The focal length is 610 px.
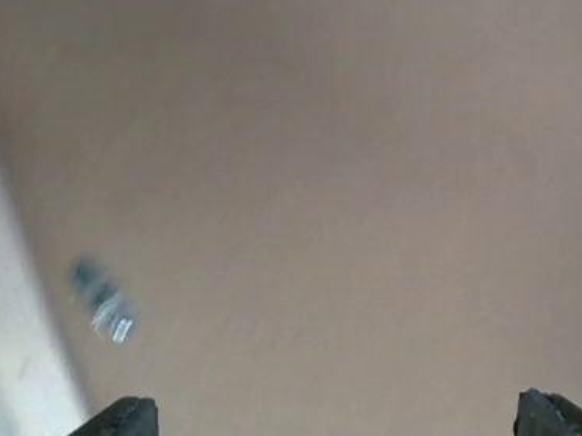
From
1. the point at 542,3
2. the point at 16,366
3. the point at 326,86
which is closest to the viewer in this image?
the point at 16,366

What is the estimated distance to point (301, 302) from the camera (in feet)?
0.61

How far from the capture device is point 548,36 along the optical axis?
222 mm

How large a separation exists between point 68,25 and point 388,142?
9.9 cm

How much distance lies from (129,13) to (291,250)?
0.263ft

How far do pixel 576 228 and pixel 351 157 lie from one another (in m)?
0.11

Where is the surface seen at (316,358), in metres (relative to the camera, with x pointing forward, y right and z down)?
(0.191, 0.008, 0.044)

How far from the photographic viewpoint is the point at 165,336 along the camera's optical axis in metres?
0.17

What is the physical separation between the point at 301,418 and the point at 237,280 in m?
0.05

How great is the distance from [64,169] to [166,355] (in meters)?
0.06

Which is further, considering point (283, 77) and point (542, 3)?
point (542, 3)

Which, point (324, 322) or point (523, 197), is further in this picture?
point (523, 197)

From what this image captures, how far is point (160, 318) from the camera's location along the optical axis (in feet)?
0.57

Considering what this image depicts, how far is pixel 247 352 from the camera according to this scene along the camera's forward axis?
182 millimetres

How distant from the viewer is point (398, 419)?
0.21 meters

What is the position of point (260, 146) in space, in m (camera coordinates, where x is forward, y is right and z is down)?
(0.180, -0.009, -0.021)

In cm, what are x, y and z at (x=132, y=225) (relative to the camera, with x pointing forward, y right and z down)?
(17.0, -4.3, 0.2)

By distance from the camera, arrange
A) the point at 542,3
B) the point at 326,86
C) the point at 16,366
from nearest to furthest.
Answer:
1. the point at 16,366
2. the point at 326,86
3. the point at 542,3

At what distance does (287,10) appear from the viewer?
179mm

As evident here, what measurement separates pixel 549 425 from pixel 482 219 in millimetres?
141

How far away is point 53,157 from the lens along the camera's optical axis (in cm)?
16.2

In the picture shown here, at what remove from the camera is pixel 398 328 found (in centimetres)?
20.3

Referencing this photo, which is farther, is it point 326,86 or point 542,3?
point 542,3
